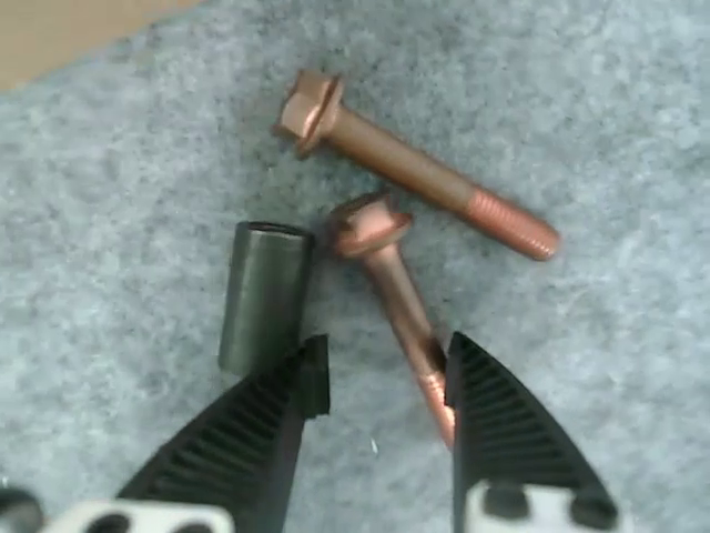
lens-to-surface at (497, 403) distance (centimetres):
9.9
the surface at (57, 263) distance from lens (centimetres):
11.8
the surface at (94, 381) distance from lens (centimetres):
12.4
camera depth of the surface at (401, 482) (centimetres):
13.9
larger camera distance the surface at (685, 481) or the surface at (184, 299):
surface at (685, 481)
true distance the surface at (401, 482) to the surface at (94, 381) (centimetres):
8.4
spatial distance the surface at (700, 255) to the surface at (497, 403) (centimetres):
8.4
